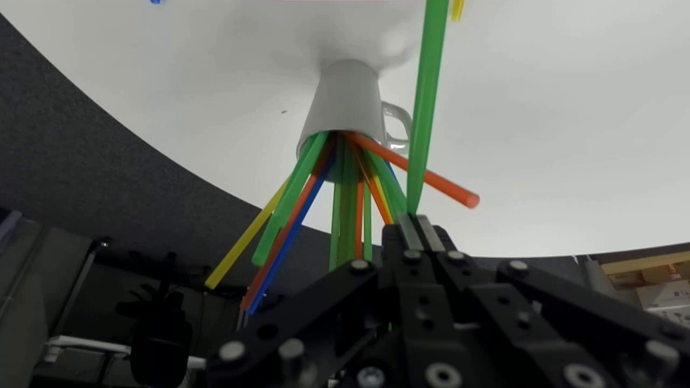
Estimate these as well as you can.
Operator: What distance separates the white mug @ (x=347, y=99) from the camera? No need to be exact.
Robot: About 33 centimeters.
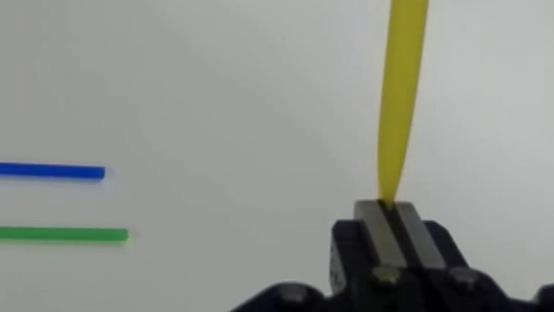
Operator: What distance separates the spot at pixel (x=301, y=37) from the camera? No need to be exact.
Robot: About 50 centimeters.
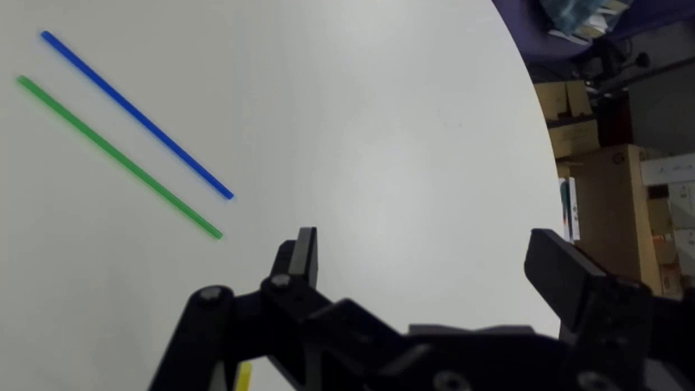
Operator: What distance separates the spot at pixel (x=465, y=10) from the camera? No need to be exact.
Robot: About 70 centimeters.
